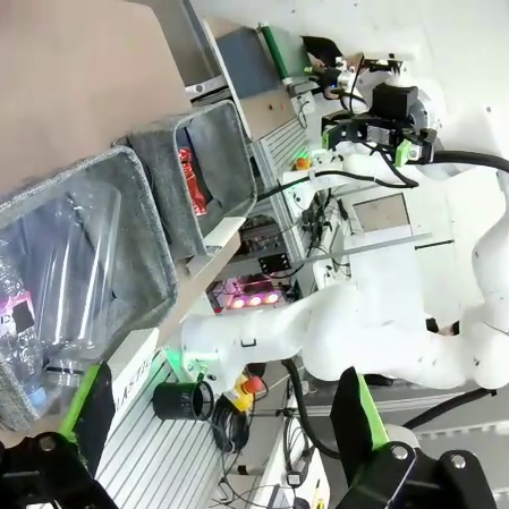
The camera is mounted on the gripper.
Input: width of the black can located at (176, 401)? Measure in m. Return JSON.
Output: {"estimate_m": 0.074}
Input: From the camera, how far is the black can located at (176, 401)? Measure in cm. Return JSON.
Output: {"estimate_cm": 82.0}
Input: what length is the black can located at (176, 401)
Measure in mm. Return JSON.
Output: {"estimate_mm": 126}
